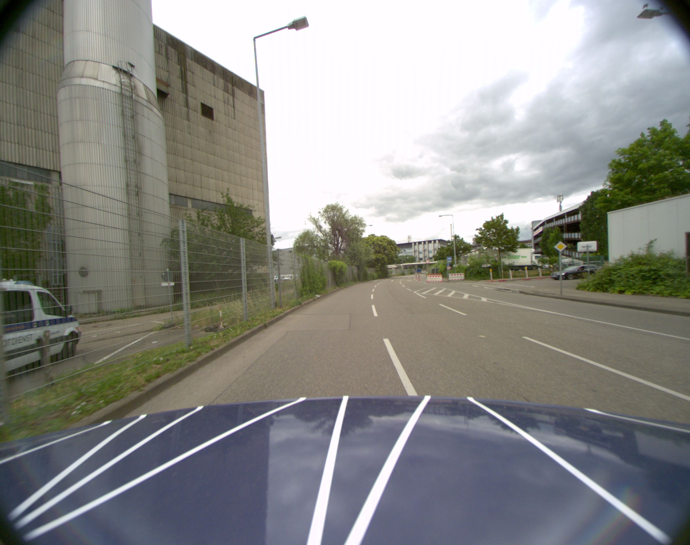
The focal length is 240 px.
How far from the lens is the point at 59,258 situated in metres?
18.4

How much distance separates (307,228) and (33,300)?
35446 mm

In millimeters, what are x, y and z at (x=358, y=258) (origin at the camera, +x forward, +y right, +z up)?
(42478, 2186, 2873)

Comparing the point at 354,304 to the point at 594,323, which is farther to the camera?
the point at 354,304

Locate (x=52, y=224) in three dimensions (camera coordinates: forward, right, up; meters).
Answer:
(19.99, -24.24, 4.14)

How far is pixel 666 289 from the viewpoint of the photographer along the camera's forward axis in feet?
35.5

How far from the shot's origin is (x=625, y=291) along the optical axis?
12163 millimetres

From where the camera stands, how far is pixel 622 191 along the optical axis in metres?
18.0

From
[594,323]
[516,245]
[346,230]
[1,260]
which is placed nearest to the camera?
[594,323]

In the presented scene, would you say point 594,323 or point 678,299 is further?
point 678,299

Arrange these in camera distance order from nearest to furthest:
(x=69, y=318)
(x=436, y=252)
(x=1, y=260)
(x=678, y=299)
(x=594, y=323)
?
(x=69, y=318), (x=594, y=323), (x=678, y=299), (x=1, y=260), (x=436, y=252)

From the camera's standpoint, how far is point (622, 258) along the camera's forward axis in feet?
42.7

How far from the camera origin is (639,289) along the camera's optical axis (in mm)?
11634

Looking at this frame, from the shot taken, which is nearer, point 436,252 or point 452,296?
point 452,296

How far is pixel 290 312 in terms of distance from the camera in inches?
389

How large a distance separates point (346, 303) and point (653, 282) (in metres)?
14.8

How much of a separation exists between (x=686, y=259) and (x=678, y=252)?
7.30 feet

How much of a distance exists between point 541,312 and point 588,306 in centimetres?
281

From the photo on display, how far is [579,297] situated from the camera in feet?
40.0

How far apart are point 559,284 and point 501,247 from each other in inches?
633

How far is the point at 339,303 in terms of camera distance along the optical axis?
13330 mm

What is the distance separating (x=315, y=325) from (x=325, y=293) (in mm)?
10351

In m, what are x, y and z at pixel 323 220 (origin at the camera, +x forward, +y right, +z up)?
(43.71, -4.16, 9.88)
